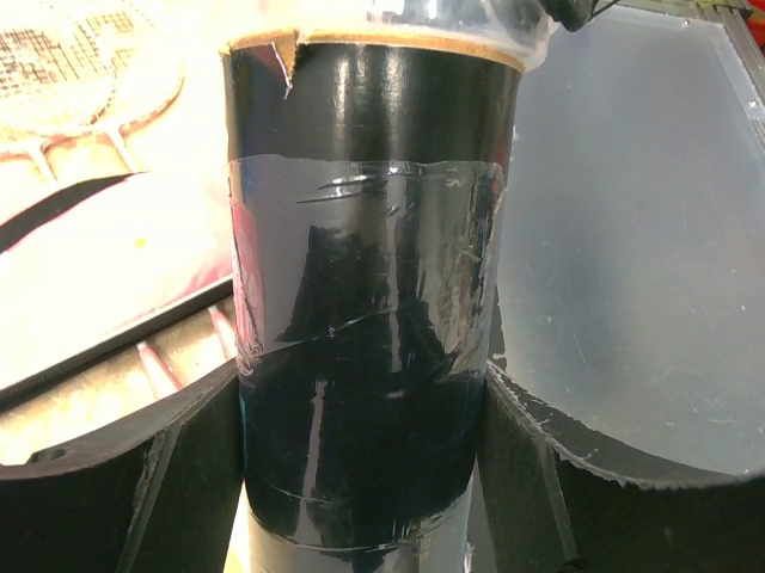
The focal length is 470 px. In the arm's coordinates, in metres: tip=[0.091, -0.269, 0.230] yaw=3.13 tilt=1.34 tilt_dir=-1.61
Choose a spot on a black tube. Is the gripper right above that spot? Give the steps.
Black tube: pixel (371, 143)
Going straight down, the gripper lands at: (364, 367)
Offset right in the image ≈ -0.008 m
Offset up in the image ≈ 0.012 m
Image right, in the arm's axes = (cos(yaw), sin(yaw)) = (cos(3.13), sin(3.13)) = (-1.000, 0.012)
Image up, in the arm's axes = (-sin(yaw), cos(yaw)) = (-0.012, -1.000)
Move = offset right * image right + offset up * image up = -0.008 * (-1.000, 0.012) + 0.012 * (-0.012, -1.000) = (0.008, -0.012) m
New position = tip + move = (0.091, -0.269) + (0.008, -0.012) = (0.099, -0.281) m
Distance to move = sqrt(0.008^2 + (-0.012)^2) = 0.014 m
Lined up (within 0.02 m)? 0.014 < 0.02, so yes
